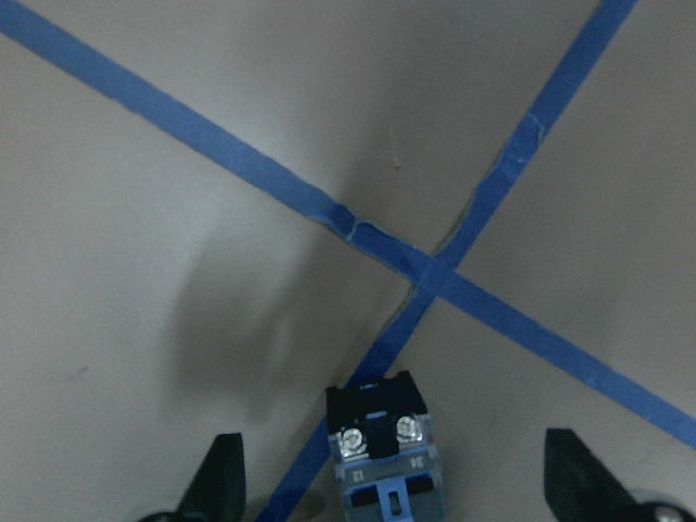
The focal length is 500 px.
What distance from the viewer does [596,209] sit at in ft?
0.555

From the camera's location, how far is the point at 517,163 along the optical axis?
16.3 cm

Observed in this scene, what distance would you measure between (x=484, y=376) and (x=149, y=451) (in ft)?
0.396

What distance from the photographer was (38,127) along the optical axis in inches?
5.86

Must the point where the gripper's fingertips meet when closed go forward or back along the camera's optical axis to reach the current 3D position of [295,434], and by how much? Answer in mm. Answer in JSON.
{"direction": "forward", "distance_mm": 19}

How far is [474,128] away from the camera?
6.28 inches

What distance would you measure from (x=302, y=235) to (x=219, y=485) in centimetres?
7.7

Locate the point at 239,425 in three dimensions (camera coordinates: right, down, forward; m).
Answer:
(-0.039, 0.057, 0.177)

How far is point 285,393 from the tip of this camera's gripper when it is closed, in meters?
0.040

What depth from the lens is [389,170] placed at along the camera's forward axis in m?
0.160

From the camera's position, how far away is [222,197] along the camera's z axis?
6.22 inches

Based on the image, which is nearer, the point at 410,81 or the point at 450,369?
the point at 410,81

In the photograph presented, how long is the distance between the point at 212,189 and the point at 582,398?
5.91 inches

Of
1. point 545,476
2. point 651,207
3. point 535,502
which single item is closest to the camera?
point 545,476

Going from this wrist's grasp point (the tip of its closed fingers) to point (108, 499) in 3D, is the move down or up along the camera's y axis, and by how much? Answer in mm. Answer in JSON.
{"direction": "down", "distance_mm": 27}

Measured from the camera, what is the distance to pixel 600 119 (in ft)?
0.532

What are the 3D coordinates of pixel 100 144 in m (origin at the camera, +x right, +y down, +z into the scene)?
(-0.075, -0.036, 0.151)

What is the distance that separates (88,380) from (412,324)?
11.0 centimetres

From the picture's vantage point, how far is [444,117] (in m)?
0.158

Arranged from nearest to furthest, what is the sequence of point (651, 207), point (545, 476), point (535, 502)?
point (545, 476) < point (651, 207) < point (535, 502)

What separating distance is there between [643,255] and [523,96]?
0.230 ft

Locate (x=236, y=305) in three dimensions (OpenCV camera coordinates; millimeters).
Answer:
(-38, 14, 166)

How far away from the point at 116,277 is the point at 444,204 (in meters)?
0.108

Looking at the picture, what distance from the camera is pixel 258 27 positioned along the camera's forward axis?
14.8 cm

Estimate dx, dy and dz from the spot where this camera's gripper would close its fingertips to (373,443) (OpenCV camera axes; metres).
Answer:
(-0.006, -0.007, -0.018)

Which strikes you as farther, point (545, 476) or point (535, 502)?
point (535, 502)

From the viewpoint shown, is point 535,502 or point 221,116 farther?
point 535,502
